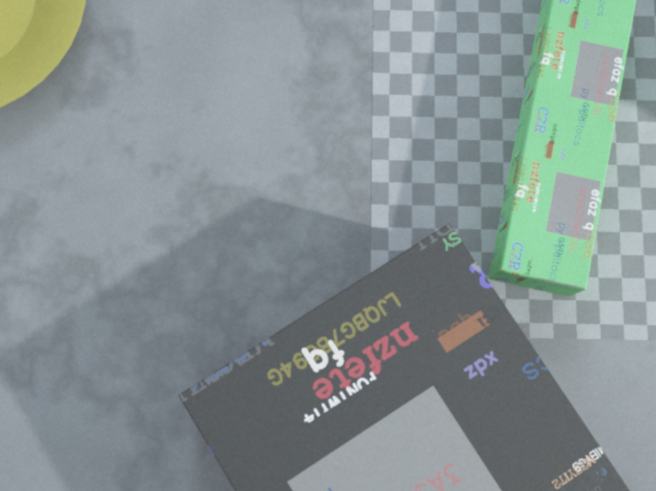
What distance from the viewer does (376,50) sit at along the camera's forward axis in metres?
0.498

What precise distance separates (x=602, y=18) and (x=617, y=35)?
0.040ft

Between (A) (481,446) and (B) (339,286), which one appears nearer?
(A) (481,446)

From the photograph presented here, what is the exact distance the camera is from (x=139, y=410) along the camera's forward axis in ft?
1.522

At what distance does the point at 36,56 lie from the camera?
0.484 metres

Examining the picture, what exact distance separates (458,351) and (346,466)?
0.250 feet

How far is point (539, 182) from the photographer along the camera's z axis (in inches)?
17.67

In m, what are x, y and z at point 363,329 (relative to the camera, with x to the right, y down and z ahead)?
(0.017, 0.041, 0.413)

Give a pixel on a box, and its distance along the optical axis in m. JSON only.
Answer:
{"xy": [566, 126], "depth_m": 0.454}

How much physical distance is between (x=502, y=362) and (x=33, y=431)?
251mm

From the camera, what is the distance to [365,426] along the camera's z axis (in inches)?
15.95

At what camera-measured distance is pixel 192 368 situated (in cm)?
46.8

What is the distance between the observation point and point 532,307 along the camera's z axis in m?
0.473

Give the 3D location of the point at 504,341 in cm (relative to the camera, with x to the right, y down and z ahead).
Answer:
(8.5, 4.6, 41.2)

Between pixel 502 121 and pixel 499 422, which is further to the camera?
pixel 502 121

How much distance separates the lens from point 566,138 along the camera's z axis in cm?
45.3

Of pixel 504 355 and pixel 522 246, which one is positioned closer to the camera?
pixel 504 355

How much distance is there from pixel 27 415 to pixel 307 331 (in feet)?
0.552
